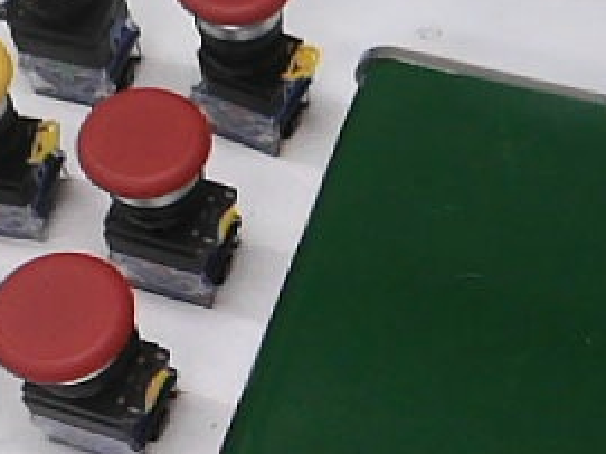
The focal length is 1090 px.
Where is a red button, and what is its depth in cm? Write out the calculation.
Pixel: (61, 311)
Opposite edges: (60, 253), (60, 383)
Size in the image = 383 - 253 = 130 px
Actual size ≈ 3.6 cm
Depth = focal length · actual size / size in the image = 1090 · 3.6 / 130 = 30.2 cm
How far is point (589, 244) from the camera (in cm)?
31.4
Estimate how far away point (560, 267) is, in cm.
31.0
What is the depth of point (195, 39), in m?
0.43
